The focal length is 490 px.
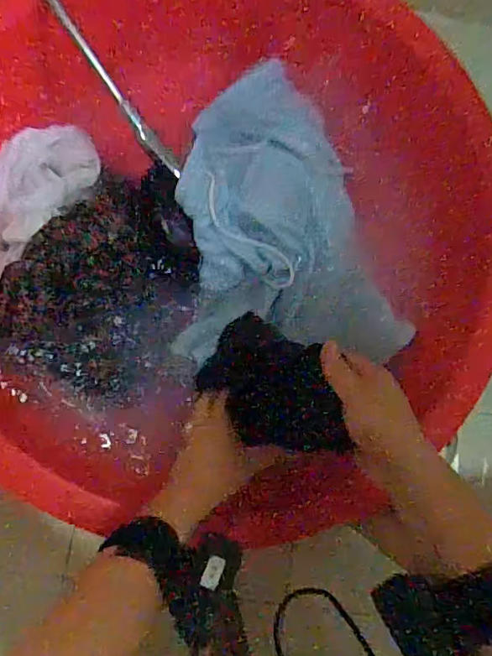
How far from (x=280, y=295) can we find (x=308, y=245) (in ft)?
0.26

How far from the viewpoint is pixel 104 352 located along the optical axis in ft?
2.00

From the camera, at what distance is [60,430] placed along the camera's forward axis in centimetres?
56.9

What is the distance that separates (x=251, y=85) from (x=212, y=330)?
32.8 cm

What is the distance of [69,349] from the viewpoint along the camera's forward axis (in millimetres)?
597

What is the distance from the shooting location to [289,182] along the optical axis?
655 millimetres

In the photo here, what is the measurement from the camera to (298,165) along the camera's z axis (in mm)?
656

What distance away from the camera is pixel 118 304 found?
621 mm

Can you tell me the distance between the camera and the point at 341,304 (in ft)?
2.14

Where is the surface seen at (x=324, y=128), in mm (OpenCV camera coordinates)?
(107, -271, 659)

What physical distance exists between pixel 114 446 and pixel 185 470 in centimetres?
9.0

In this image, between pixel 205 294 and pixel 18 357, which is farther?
pixel 205 294

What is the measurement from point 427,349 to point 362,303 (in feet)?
0.33

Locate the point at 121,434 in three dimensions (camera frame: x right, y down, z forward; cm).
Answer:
(-15.1, 12.9, 58.8)

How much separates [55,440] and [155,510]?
0.463 ft

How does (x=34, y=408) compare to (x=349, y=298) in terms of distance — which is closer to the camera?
(x=34, y=408)

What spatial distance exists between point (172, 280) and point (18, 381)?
0.22 meters

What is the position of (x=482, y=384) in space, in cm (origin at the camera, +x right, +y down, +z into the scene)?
(27.4, 6.6, 56.4)

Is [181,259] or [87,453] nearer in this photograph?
[87,453]

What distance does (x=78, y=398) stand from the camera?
589 millimetres

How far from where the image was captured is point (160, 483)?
1.860 feet
